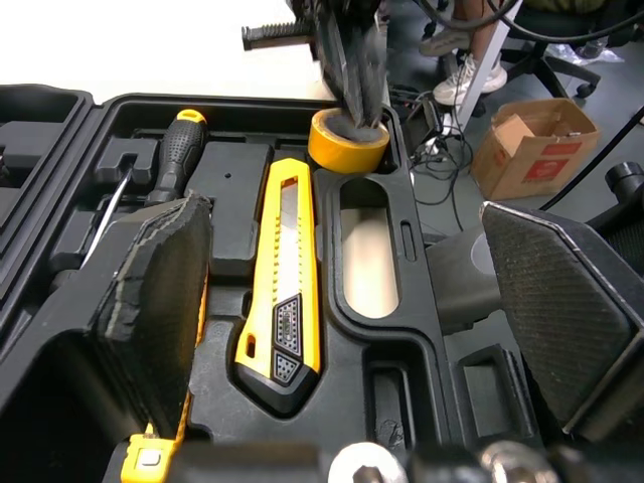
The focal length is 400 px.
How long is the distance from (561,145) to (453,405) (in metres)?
1.076

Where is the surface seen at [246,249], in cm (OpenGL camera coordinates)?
(-3.8, -0.5, -19.5)

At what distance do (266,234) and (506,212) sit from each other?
13.3 cm

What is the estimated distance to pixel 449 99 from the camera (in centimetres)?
130.3

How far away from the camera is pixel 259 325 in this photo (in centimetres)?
17.1

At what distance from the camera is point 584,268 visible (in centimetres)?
6.5

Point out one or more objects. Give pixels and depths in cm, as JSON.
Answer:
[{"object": "yellow tape roll", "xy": [347, 142], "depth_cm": 22.1}]

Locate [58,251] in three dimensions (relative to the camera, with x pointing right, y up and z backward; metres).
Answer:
(-0.128, -0.006, -0.189)

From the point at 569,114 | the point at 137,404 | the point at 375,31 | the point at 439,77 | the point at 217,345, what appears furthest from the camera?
the point at 439,77

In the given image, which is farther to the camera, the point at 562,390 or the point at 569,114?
the point at 569,114

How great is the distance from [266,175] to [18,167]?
0.142 meters

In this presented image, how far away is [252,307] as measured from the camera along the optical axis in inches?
7.06

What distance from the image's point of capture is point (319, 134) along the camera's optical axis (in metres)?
0.226

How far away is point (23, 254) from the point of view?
18.2 centimetres

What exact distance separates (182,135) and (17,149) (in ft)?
0.302

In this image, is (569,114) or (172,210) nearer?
(172,210)

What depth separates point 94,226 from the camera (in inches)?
8.06

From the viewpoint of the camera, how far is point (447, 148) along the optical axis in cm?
127.3
